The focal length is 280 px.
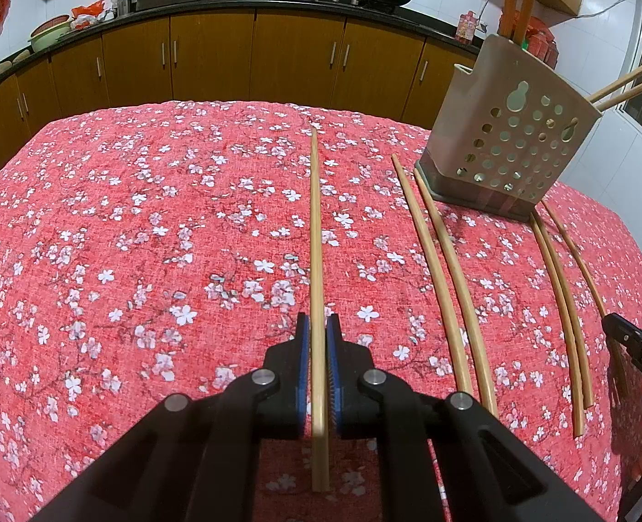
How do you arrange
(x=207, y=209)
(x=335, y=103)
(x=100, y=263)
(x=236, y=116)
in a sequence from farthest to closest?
(x=335, y=103) → (x=236, y=116) → (x=207, y=209) → (x=100, y=263)

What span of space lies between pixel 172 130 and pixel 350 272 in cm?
21.7

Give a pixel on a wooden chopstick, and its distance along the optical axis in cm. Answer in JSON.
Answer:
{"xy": [315, 240], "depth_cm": 16.2}

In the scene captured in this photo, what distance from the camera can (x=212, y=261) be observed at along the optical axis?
14.5 cm

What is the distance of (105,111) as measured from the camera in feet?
0.787

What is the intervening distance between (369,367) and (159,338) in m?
0.096

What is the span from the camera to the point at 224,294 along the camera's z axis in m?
0.134

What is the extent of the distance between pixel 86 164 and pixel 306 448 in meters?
0.278

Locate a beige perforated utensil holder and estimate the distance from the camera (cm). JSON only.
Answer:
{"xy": [508, 139], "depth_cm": 16.4}

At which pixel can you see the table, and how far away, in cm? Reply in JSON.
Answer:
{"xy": [112, 240], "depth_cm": 13.9}

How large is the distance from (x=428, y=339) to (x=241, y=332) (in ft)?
0.312

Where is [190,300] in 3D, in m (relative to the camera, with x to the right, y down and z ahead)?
(-0.064, 0.020, 0.128)

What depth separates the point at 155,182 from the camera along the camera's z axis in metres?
0.176

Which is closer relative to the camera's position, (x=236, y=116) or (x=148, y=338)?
(x=148, y=338)

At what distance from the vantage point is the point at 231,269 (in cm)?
14.4

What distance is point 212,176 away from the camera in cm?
18.8

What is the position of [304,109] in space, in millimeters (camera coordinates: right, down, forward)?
(-18, -169, 281)

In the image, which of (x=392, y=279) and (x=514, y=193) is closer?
(x=392, y=279)

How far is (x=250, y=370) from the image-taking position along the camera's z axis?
114 mm

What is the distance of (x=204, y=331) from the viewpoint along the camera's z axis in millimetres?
120
